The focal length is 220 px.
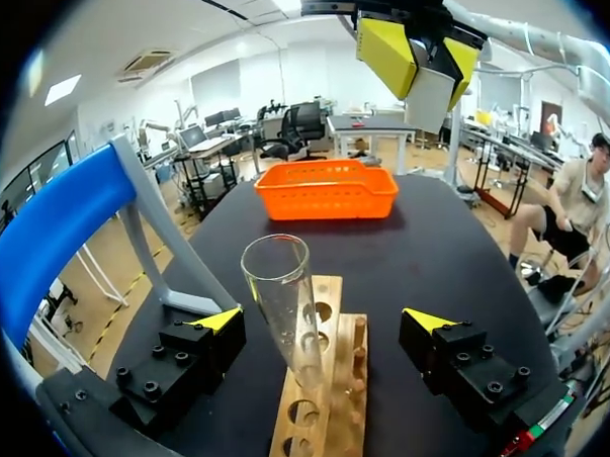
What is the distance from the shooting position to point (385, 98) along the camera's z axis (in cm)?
407.8

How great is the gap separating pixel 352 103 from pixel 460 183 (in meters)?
3.37

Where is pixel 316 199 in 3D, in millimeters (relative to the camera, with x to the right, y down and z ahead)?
(22, -57, 421)

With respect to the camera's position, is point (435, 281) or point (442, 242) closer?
point (435, 281)

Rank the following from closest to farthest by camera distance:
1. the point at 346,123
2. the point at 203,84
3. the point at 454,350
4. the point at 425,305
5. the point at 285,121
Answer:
the point at 454,350, the point at 425,305, the point at 346,123, the point at 285,121, the point at 203,84

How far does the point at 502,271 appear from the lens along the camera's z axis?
256 millimetres

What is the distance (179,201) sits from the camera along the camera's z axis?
8.590 feet

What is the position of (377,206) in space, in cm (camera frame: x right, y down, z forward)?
(14.6, -4.4, 41.3)

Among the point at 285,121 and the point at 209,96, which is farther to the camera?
the point at 209,96

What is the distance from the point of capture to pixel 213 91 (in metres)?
4.59

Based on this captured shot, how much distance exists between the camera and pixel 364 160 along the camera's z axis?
218.9 cm

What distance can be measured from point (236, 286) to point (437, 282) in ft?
1.04

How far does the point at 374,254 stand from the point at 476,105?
235.12 inches

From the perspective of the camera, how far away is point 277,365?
0.702ft

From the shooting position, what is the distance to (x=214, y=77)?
434.4cm

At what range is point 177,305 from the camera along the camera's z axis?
288 millimetres

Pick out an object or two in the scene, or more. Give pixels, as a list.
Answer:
- test tube (287, 314)

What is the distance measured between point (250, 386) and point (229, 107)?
19.941ft
